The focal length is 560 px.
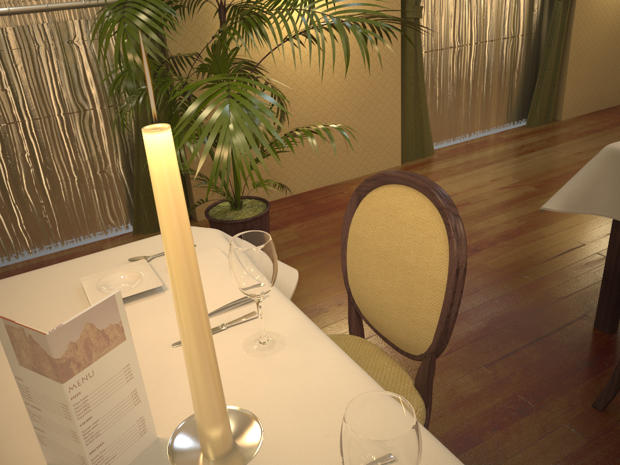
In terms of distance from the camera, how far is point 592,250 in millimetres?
2855

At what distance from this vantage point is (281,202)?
376 cm

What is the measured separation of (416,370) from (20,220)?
240cm

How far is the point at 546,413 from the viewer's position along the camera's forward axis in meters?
1.87

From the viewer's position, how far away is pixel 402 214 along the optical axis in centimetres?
132

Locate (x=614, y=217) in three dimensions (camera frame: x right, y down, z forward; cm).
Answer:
(112, -6, 204)

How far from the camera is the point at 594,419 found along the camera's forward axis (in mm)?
1835

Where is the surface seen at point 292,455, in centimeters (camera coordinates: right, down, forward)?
(-3, 33, 83)

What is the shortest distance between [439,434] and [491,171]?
2592 millimetres

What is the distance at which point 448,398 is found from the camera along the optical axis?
197 cm

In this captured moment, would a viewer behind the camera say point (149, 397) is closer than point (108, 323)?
No

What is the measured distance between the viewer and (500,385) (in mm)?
2011

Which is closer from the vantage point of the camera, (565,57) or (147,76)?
(147,76)

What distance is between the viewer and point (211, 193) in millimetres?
3547

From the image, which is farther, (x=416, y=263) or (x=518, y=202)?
(x=518, y=202)

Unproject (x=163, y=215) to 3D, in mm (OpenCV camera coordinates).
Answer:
(-85, -10, 321)

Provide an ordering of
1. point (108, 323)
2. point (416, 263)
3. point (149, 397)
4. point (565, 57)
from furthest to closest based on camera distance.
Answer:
1. point (565, 57)
2. point (416, 263)
3. point (149, 397)
4. point (108, 323)

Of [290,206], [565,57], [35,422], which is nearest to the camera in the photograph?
[35,422]

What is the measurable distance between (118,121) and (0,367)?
96.6 inches

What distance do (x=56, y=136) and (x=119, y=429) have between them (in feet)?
8.99

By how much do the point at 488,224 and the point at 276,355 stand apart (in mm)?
2456

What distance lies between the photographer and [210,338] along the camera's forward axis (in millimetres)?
364

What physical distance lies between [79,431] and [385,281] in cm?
82
